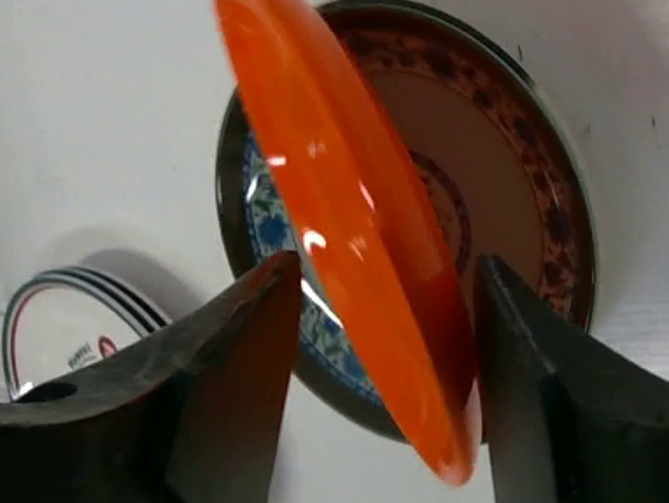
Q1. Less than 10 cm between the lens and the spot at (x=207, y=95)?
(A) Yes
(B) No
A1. B

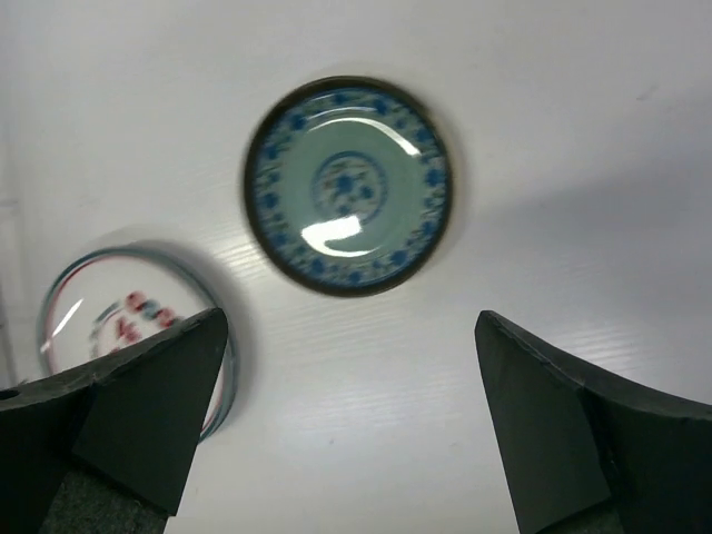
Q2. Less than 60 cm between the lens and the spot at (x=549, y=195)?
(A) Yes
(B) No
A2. A

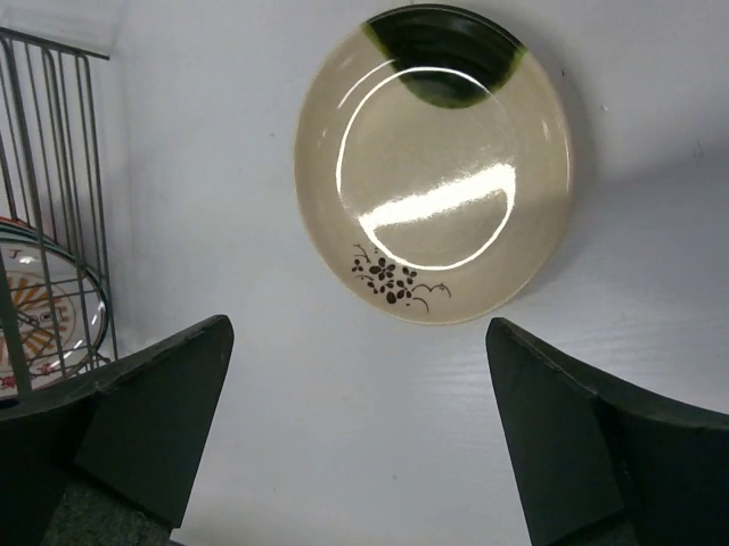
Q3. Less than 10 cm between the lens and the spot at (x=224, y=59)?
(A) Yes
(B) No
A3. B

